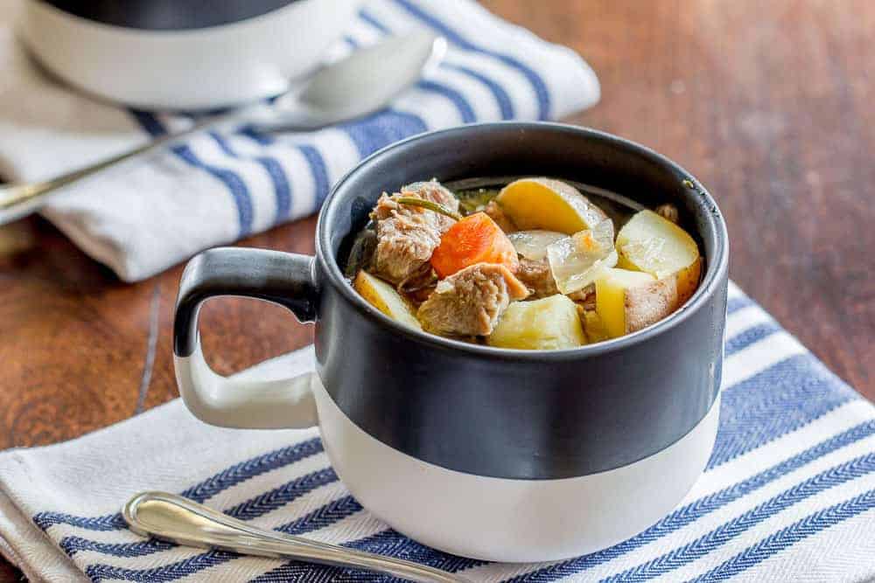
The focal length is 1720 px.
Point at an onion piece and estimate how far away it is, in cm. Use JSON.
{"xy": [582, 257], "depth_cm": 46.6}
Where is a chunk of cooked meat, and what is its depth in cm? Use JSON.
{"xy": [471, 301], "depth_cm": 43.5}
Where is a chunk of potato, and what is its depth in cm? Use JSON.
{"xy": [548, 206], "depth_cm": 48.2}
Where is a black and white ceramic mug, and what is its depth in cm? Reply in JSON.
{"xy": [476, 398], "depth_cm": 42.1}
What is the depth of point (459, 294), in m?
0.437
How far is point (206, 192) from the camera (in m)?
0.641
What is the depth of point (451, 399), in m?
0.424
